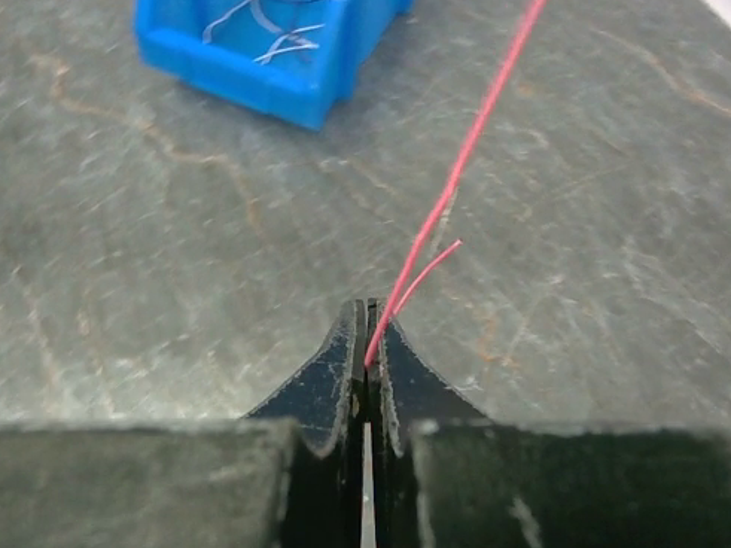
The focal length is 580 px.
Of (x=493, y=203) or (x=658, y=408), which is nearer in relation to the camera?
(x=658, y=408)

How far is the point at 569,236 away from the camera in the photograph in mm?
426

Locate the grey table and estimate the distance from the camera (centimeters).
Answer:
[645,231], 43.3 centimeters

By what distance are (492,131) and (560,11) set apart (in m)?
0.199

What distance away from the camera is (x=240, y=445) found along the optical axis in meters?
0.034

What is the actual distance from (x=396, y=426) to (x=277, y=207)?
354 mm

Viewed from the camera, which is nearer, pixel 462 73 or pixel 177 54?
pixel 177 54

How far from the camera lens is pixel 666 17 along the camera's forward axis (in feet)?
1.907

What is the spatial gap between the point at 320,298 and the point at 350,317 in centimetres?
25.0

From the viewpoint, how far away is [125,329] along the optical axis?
0.359m

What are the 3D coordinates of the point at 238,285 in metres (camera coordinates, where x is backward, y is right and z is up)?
(-0.381, -0.082, -0.007)

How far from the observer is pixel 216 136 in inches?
17.48

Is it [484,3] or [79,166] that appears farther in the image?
[484,3]

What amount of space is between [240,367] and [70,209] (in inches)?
6.65

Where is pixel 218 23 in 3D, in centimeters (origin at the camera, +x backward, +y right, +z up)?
(-49.3, -12.8, 21.7)

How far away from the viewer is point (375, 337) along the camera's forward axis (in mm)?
120

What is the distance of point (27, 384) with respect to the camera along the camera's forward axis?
337mm

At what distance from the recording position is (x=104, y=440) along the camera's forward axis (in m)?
0.034
